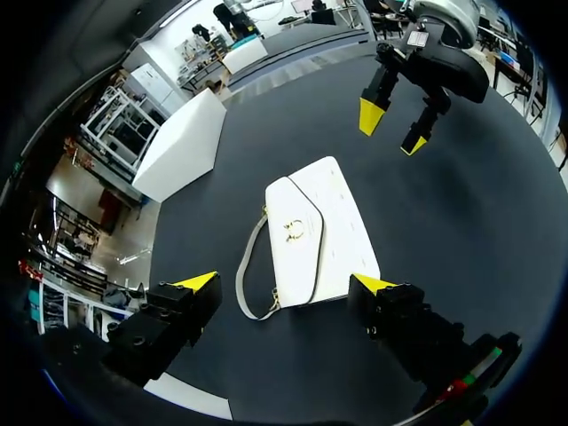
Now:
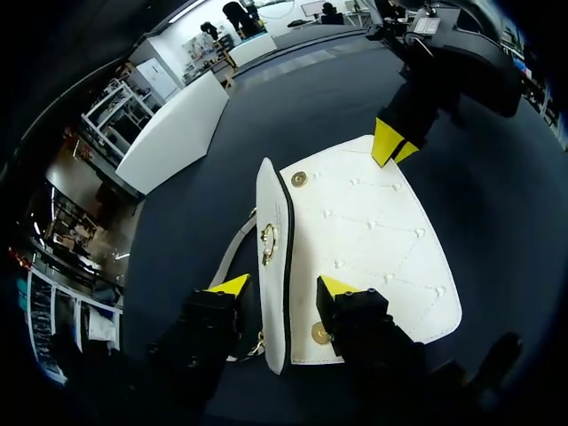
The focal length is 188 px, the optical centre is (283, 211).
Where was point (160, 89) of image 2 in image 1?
[155, 93]
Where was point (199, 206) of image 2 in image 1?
[213, 212]
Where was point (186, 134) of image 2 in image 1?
[196, 152]
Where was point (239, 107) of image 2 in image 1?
[237, 122]
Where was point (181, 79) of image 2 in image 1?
[176, 82]
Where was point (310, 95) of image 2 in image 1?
[297, 112]
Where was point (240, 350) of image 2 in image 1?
[252, 314]
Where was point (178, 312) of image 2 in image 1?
hidden
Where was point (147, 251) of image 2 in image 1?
[170, 251]
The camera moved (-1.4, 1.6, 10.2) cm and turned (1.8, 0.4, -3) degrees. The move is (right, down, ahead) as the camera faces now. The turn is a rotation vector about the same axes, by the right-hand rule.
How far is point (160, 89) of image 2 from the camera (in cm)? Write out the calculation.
In image 1: (155, 93)
Lens distortion: too large to triangulate
Depth ≈ 300.6 cm
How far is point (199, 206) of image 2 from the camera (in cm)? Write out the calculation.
In image 1: (213, 212)
Lens distortion: too large to triangulate
Depth ≈ 33.4 cm
